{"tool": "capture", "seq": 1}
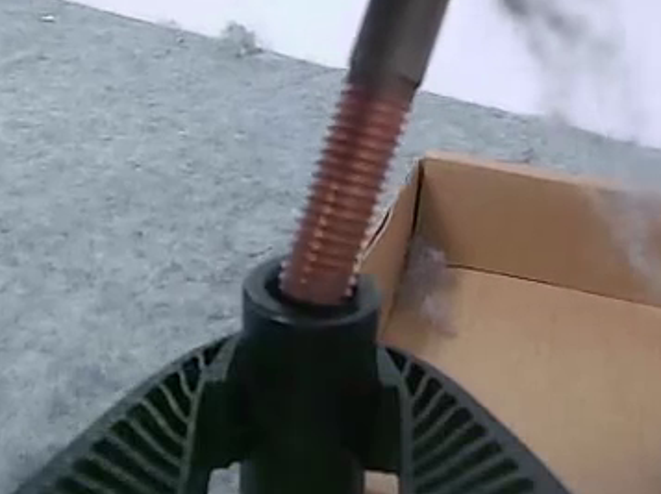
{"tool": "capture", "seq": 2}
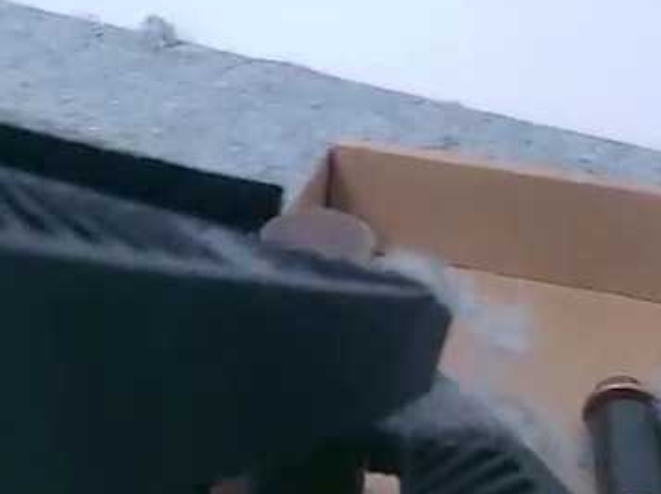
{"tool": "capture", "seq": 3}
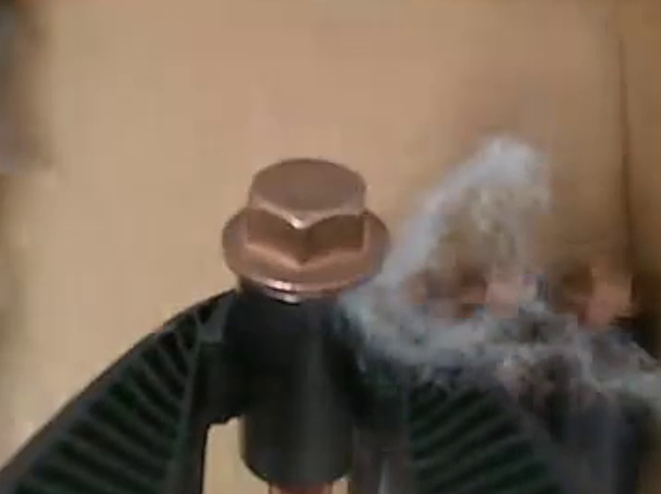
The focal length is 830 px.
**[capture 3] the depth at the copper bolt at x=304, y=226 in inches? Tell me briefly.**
The copper bolt at x=304, y=226 sits about 3.9 inches away.

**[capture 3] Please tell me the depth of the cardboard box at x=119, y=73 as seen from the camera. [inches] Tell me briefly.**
The cardboard box at x=119, y=73 sits about 7.6 inches away.

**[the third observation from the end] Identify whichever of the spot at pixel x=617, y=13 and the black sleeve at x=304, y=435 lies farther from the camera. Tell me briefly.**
The spot at pixel x=617, y=13 sits farther back.

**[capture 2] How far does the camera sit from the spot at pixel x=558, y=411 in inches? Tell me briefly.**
9.3 inches.

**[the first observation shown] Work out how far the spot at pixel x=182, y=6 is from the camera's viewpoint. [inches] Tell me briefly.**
About 21.2 inches.

